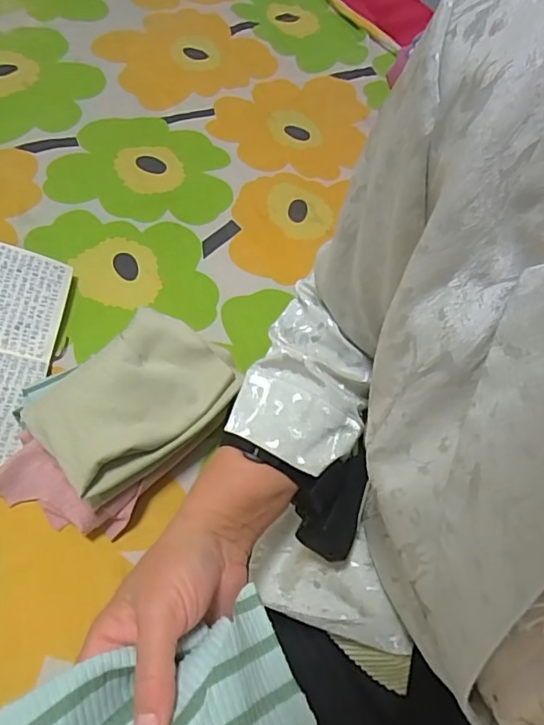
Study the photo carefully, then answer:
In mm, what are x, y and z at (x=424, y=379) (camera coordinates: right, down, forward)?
(65, 6, 225)

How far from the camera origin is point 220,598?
12.35 inches

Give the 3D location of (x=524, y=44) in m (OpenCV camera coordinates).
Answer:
(0.081, -0.104, 0.161)

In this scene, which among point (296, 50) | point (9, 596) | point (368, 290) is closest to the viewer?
point (368, 290)

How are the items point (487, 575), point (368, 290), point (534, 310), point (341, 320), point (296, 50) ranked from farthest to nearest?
point (296, 50) > point (341, 320) > point (368, 290) > point (487, 575) > point (534, 310)

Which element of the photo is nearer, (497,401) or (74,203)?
(497,401)

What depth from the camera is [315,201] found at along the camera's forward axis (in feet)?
2.66

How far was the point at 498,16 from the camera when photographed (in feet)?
0.55

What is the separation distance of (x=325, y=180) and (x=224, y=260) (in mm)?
245

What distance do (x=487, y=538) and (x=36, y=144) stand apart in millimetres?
866

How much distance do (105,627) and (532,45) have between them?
0.33 m

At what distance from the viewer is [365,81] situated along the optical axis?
38.65 inches

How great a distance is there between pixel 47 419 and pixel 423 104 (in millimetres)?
442

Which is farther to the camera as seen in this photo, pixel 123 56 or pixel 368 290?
pixel 123 56

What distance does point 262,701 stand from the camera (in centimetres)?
28.2

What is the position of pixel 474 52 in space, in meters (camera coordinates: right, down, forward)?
(0.071, -0.109, 0.173)

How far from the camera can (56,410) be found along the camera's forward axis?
500mm

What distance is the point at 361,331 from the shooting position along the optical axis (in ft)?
1.14

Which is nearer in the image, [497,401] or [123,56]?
[497,401]

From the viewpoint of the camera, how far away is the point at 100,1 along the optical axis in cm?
100.9

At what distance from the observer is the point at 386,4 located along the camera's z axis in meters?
1.13

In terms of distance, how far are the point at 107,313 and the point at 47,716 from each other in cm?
49.5

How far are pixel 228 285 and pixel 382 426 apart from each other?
491mm
